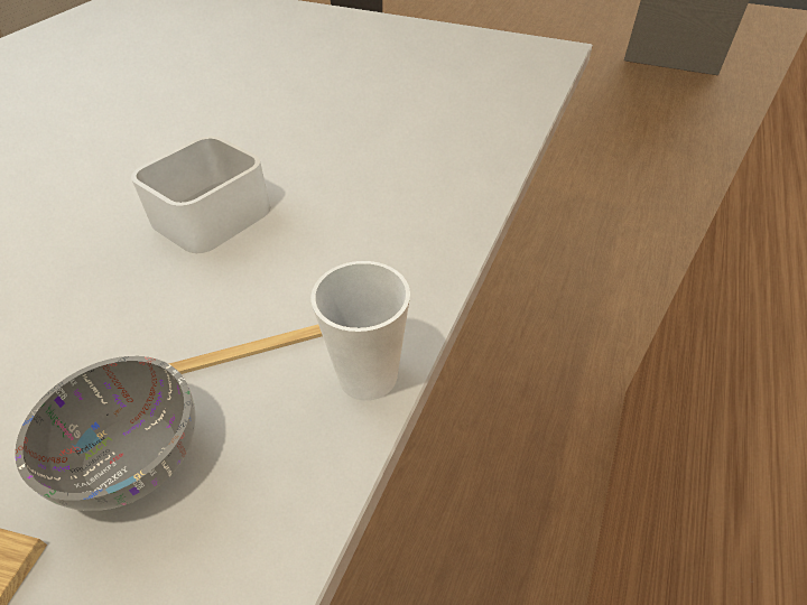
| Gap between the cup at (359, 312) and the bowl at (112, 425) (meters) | 0.100 |
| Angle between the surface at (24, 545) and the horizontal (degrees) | 0 |
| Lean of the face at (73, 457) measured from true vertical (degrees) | 43 |
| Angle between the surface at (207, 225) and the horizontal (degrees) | 90 |
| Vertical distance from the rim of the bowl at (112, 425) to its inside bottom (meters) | 0.044 |
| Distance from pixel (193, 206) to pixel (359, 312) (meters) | 0.212 |
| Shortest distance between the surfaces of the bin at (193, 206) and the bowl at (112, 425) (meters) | 0.172 |
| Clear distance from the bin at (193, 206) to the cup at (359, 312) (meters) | 0.200 |
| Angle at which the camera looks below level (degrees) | 46 |
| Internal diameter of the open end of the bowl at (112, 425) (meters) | 0.101 |
